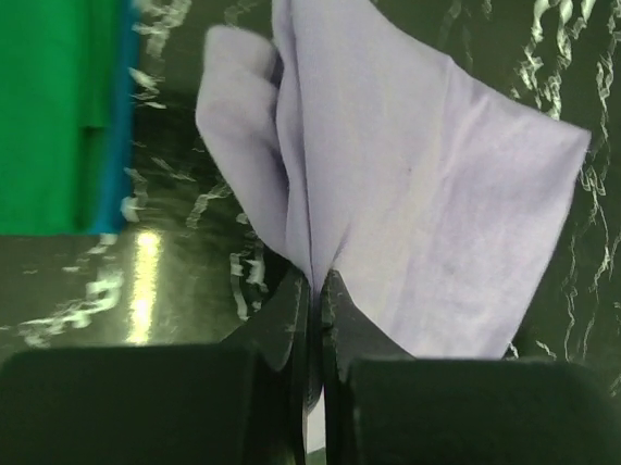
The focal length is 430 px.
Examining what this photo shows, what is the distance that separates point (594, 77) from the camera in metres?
0.286

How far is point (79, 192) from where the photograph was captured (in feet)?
0.758

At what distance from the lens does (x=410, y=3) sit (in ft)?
0.859

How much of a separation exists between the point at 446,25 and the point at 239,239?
0.626 ft

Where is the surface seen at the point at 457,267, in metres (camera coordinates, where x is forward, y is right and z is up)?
(0.270, 0.095, -0.023)

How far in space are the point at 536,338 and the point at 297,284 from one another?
0.845 feet

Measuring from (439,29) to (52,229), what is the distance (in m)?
0.259

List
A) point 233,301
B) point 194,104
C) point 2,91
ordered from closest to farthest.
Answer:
point 2,91
point 194,104
point 233,301

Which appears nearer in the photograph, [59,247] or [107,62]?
[107,62]

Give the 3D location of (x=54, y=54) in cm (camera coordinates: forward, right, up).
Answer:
(21.3, -12.8, 8.9)

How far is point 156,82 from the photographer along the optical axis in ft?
0.814

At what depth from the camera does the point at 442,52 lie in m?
0.268

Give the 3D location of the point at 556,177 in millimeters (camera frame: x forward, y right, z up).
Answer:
(275, 164, 37)

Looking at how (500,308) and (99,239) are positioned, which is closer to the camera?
(99,239)

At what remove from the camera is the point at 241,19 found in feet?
0.816

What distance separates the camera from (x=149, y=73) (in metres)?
0.247

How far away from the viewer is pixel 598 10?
0.918ft

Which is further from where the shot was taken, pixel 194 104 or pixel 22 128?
pixel 194 104

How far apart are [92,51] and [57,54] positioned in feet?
0.054

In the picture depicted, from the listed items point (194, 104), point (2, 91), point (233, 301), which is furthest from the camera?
point (233, 301)

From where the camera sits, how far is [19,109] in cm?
21.5

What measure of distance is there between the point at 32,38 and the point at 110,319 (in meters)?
0.160

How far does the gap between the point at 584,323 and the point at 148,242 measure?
31.7 cm
